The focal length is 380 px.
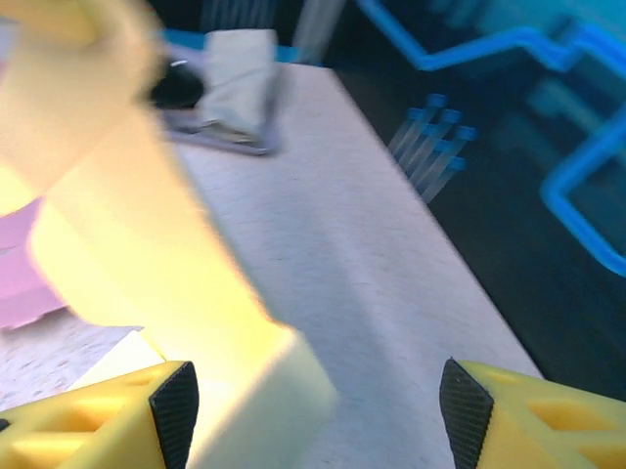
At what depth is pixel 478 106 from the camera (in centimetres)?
50.9

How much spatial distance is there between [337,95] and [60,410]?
28.72 inches

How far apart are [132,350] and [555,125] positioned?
477 mm

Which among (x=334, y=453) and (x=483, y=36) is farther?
(x=483, y=36)

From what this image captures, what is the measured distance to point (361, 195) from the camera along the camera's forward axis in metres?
0.562

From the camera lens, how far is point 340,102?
28.08 inches

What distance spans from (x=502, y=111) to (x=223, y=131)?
0.358 m

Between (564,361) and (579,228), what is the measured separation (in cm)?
16.0

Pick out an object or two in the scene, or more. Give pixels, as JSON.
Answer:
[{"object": "box", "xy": [126, 225]}]

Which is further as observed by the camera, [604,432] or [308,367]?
[308,367]

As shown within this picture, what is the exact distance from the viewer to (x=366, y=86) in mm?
688

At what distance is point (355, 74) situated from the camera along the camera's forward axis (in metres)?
0.708

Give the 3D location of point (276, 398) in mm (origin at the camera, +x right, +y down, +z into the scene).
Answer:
(-14, 60, 143)

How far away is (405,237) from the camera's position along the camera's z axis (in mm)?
539

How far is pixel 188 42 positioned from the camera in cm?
67.3

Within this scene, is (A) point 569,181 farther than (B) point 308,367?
Yes

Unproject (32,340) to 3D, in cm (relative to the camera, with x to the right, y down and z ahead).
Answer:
(-22.3, 8.1, 29.9)

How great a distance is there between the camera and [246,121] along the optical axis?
0.525m
